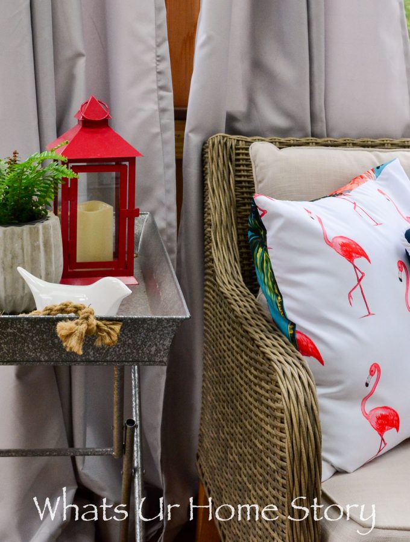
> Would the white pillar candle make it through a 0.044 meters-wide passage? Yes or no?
no
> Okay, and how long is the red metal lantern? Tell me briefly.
Estimated 0.30 meters.
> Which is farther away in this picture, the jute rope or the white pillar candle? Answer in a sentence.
The white pillar candle is further.
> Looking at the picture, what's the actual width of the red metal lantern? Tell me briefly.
About 0.13 meters across.
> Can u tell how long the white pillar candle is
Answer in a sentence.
It's about 0.10 meters long.
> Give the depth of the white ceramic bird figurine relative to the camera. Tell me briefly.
Roughly 1.30 meters from the viewpoint.
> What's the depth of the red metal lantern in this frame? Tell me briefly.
1.43 meters, roughly.
